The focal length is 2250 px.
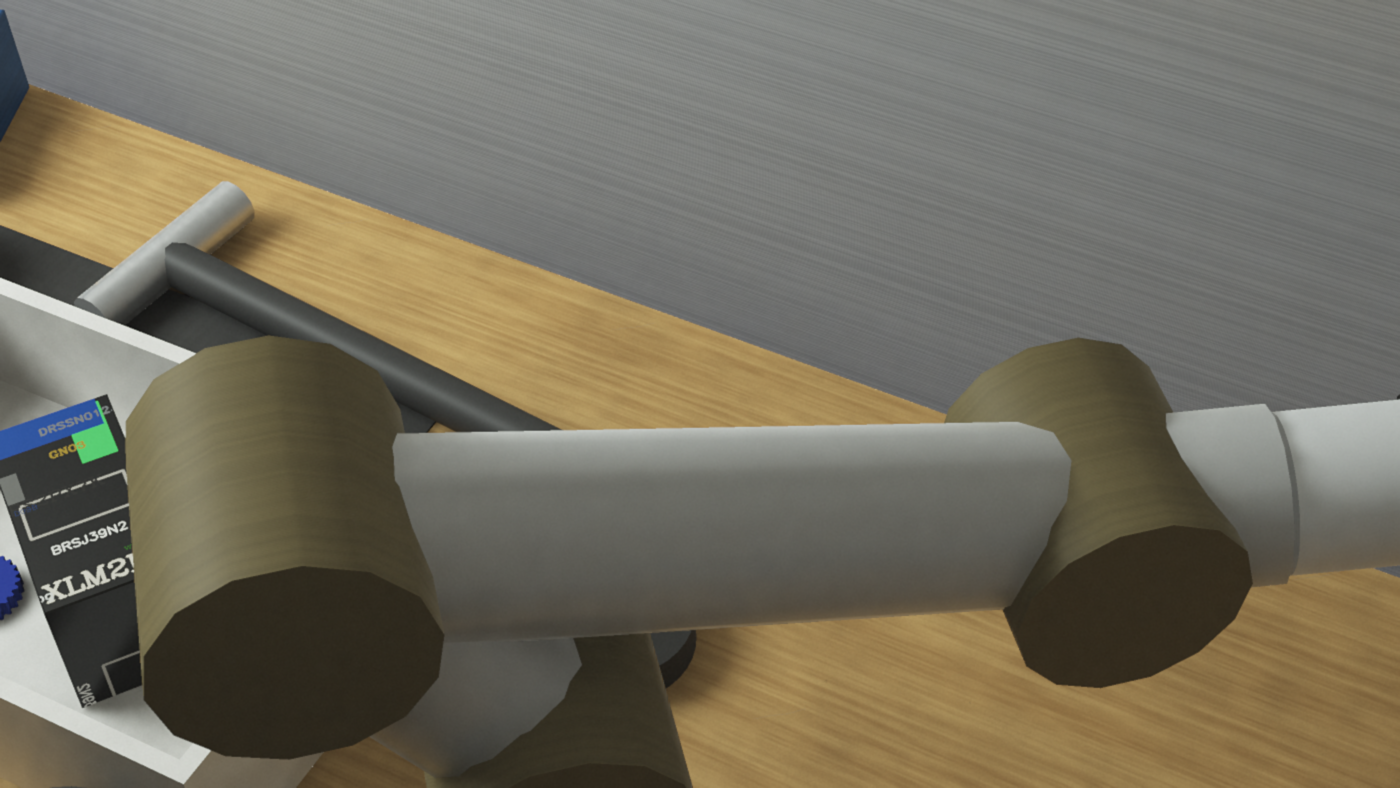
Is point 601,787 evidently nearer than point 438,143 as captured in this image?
Yes

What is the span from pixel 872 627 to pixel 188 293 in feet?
1.373

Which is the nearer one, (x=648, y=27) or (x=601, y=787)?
(x=601, y=787)

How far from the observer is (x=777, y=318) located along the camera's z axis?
1.616 meters

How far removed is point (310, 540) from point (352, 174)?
112.9 cm

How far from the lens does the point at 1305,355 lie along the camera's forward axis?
4.550ft

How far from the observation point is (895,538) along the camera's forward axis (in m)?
0.786

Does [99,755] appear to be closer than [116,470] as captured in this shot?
Yes

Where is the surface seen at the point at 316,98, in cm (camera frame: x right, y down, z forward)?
(-29.2, -22.5, 171.9)

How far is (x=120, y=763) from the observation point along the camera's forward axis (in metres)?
0.920

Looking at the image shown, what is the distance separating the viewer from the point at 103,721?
1014mm

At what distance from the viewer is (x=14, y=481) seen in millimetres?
1025

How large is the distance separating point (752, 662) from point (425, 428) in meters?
0.222

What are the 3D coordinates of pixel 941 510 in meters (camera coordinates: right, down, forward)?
(0.085, 0.041, 0.795)

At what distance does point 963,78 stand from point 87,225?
527mm

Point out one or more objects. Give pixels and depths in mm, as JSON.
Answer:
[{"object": "box", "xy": [78, 540], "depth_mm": 999}]

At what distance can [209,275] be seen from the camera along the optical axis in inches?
46.73

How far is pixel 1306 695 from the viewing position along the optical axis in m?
1.000
